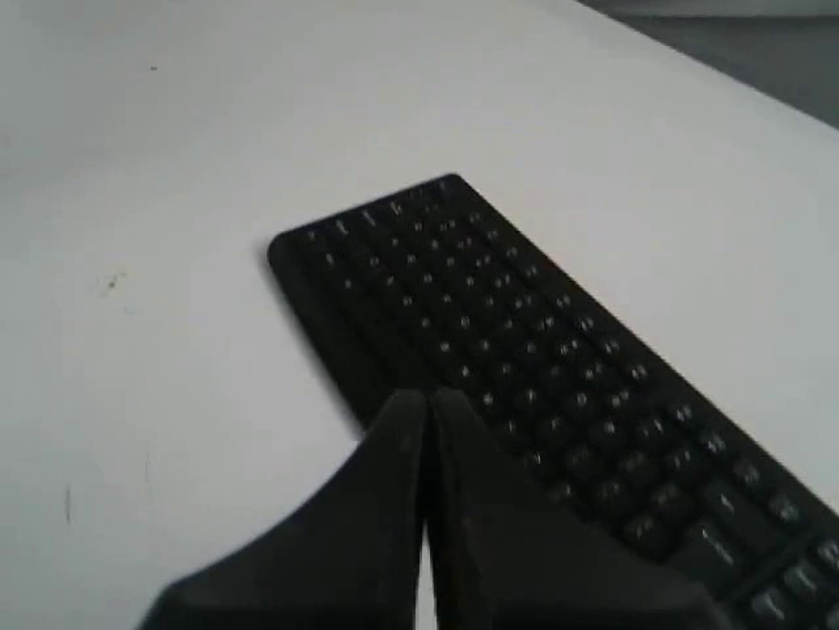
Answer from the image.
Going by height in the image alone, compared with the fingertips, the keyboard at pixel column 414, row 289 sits higher.
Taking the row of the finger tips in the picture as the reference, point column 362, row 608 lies below it.
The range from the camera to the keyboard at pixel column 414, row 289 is 358 mm.
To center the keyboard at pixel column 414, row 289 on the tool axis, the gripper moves 1 mm to the left and 51 mm down.
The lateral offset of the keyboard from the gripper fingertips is 1 mm to the left.
